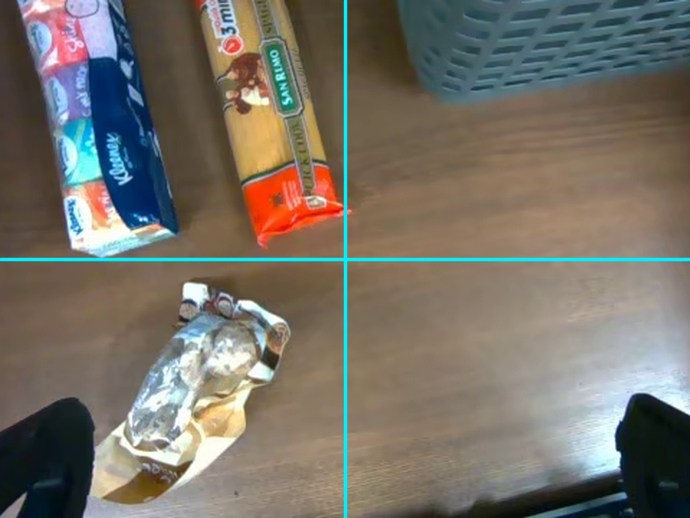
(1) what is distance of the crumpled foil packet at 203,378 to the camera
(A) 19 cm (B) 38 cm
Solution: (B)
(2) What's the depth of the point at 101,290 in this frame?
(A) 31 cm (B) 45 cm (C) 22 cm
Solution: (B)
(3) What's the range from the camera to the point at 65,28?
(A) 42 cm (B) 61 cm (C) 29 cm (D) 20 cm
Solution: (A)
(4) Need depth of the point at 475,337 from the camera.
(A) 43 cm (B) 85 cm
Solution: (A)
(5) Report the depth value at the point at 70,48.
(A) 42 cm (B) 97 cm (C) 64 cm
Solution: (A)
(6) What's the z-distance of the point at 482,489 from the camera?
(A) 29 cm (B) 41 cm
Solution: (B)
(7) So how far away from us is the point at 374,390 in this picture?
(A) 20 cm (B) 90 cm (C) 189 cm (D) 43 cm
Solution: (D)
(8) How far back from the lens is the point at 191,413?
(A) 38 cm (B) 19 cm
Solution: (A)
